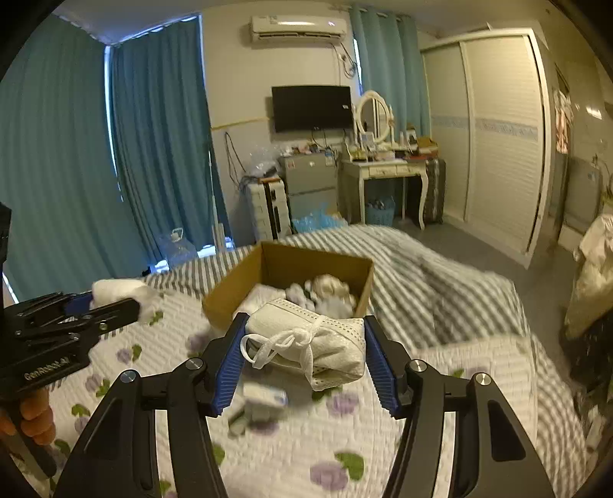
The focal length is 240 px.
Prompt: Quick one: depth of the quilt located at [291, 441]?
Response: 24 centimetres

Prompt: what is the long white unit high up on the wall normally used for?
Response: It's an air conditioner, used to cool the room.

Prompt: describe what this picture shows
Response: A gripper holds a bundled white fabric item with laces above a bed with an open cardboard box on it, in a bedroom with teal curtains.

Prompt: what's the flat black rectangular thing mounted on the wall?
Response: It's a flat-screen TV.

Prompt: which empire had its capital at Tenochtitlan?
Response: The Aztec Empire had its capital at Tenochtitlan.

